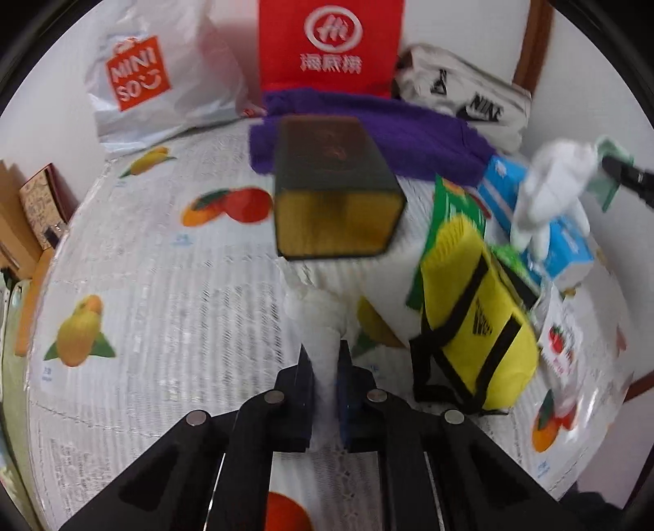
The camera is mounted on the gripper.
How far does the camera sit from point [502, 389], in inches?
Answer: 3 inches
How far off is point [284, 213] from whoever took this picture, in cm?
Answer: 14 centimetres
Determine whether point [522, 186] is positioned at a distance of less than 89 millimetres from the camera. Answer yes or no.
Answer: No
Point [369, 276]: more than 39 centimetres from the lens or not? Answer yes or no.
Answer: No
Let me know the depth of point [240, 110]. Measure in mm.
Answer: 308 millimetres
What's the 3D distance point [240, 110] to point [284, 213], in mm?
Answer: 306 millimetres
